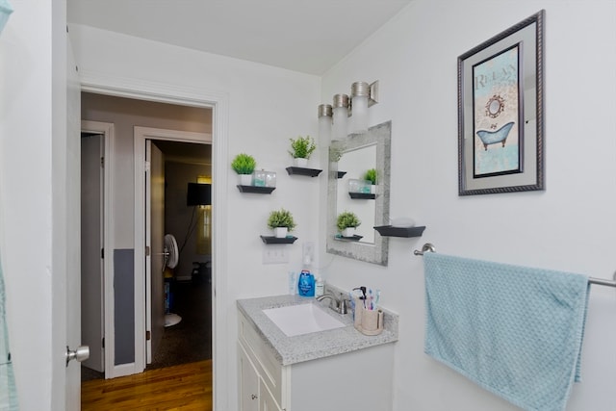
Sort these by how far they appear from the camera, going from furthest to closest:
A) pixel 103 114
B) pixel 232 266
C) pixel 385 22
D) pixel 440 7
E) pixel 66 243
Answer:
pixel 103 114
pixel 232 266
pixel 385 22
pixel 440 7
pixel 66 243

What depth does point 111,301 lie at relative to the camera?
8.32 ft

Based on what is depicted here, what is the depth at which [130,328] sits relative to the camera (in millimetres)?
2625

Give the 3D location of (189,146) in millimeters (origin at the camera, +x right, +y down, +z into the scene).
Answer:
(-1735, -857, 4434)

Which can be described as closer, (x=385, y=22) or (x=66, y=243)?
(x=66, y=243)

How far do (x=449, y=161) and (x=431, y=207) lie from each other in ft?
0.65

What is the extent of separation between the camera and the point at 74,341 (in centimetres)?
120

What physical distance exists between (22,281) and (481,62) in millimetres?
1434

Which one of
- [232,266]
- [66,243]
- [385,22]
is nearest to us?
[66,243]

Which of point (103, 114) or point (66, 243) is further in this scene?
point (103, 114)

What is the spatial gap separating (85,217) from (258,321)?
6.73ft

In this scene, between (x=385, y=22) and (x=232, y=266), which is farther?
(x=232, y=266)

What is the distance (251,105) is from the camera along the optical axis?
76.8 inches

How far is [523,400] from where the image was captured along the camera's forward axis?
0.85m

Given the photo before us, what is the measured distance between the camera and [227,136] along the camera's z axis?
188 centimetres

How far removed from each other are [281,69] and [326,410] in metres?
1.94

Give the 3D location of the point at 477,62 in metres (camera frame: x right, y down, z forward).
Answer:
(0.59, -0.50, 1.06)

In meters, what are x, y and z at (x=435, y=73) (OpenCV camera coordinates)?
(0.52, -0.54, 1.24)

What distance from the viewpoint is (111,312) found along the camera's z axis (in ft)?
8.34

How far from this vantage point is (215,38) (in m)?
1.69

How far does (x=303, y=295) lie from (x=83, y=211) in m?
2.10

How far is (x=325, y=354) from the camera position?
4.04 feet

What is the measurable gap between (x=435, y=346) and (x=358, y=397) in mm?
449
